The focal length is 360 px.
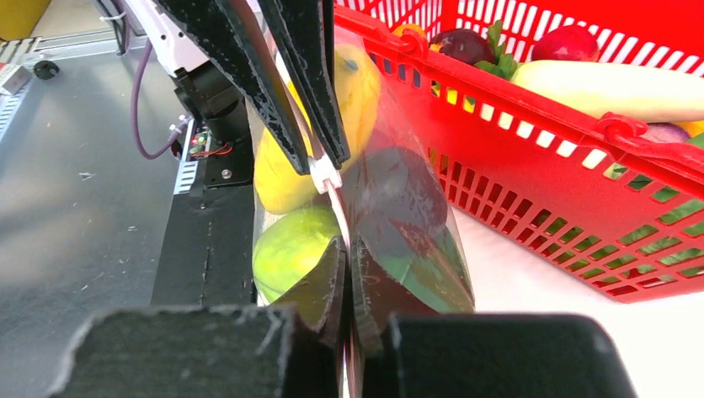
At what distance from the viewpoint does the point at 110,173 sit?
55.2cm

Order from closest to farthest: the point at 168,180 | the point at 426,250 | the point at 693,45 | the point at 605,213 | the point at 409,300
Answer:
the point at 409,300, the point at 426,250, the point at 605,213, the point at 693,45, the point at 168,180

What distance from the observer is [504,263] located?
418mm

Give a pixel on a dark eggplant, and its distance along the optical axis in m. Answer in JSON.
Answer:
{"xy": [398, 192], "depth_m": 0.193}

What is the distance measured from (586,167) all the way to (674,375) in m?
0.258

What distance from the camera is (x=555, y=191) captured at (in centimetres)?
30.0

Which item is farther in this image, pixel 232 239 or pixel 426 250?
pixel 232 239

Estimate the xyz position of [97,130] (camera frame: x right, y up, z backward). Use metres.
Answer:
(-0.426, 0.114, -0.604)

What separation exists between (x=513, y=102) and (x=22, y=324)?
59.1 cm

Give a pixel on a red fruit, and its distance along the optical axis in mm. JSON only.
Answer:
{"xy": [568, 42], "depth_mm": 427}

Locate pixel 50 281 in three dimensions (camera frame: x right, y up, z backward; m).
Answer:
(-0.392, -0.108, -0.469)

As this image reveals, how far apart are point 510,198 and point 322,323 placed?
0.333 m

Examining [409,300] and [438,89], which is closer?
[409,300]

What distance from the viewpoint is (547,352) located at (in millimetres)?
31

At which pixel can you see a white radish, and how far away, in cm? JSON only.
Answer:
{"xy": [610, 89], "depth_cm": 36.7}

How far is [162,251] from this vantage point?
47.2 centimetres

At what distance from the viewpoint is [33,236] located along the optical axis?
0.508 m

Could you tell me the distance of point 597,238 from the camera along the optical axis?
1.049 ft

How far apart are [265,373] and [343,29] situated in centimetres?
30.0

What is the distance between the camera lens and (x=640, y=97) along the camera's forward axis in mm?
358
